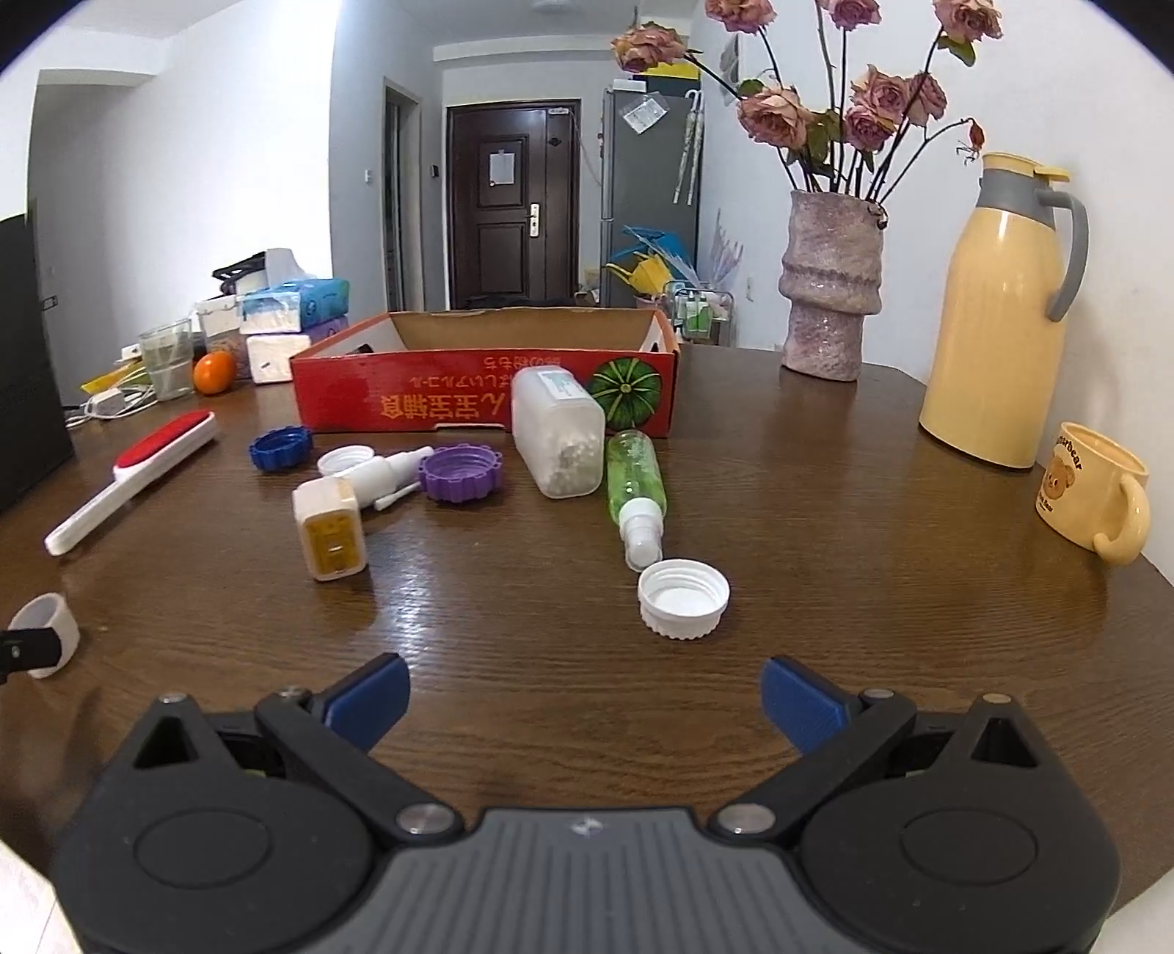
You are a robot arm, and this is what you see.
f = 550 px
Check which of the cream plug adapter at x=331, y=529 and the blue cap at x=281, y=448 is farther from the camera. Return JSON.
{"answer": "blue cap"}

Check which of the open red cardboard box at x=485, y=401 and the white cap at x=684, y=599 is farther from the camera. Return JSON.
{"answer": "open red cardboard box"}

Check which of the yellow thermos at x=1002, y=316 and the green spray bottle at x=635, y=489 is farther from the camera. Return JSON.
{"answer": "yellow thermos"}

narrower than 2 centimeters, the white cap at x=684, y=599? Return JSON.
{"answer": false}

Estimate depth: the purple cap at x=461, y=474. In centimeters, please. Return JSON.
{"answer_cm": 33.4}

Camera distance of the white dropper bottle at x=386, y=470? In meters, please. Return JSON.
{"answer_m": 0.329}

